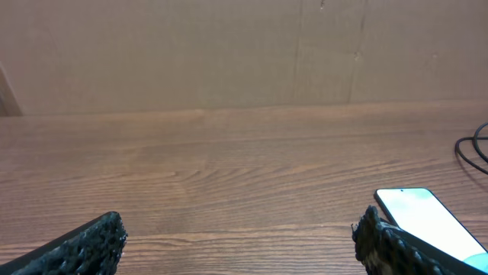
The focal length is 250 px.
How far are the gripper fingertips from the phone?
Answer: The fingertips are 31.0 centimeters from the phone.
